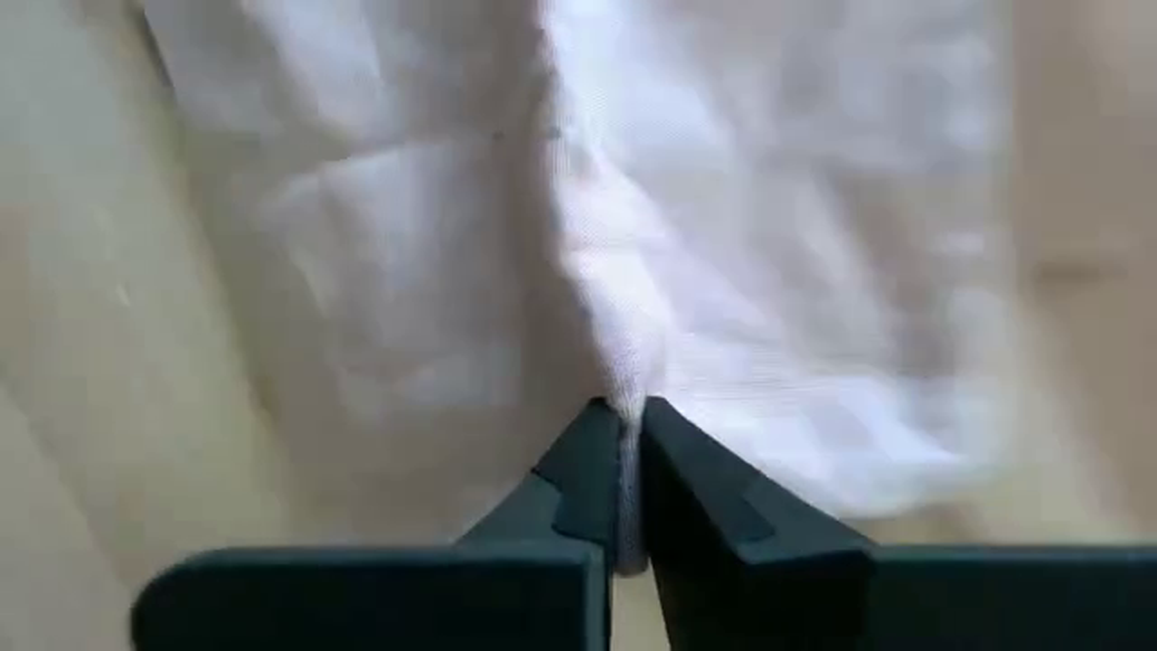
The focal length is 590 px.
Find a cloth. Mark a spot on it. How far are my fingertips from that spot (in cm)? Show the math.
Where the fingertips would meet: at (637, 429), depth ≈ 10.9 cm
Cloth: at (564, 199), depth ≈ 14.4 cm
Ahead = object depth - fingertip depth = 14.4 - 10.9 = 3.5 cm
Right of the fingertips ≈ -1.4 cm
Down from the fingertips ≈ -5.0 cm
Straight-line distance = √(ahead² + right² + down²) = √(3.5² + (-1.4)² + (-5.0)²) = 6.3 cm
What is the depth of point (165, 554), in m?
0.172
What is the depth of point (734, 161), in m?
0.149
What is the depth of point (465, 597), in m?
0.034
